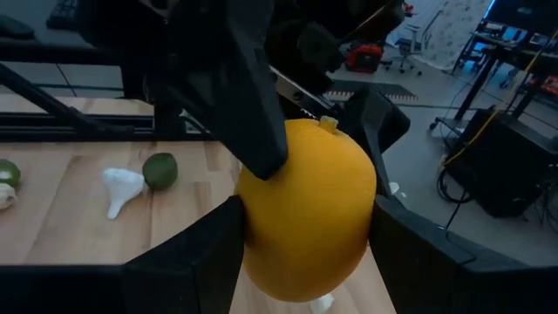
### Would `dist(the garlic bulb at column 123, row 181) > dist(the round orange toy fruit at column 309, row 206)` evaluate to true, with dist measured from the camera?
Yes.

### From the camera's view, can you rule out the round orange toy fruit at column 309, row 206 being to the right of the garlic bulb?
No.

### If this image were split down the middle into two tiles, which tile would lack the garlic bulb, right or left?
Right.

### If the arm must stay on the far side of the green fruit at column 159, row 169 from the round orange toy fruit at column 309, row 206, which side of the green fruit at column 159, row 169 should it be on, right or left?
Left.

### Would a camera move just long enough to touch the round orange toy fruit at column 309, row 206 be too short to touch the green fruit at column 159, row 169?
Yes.

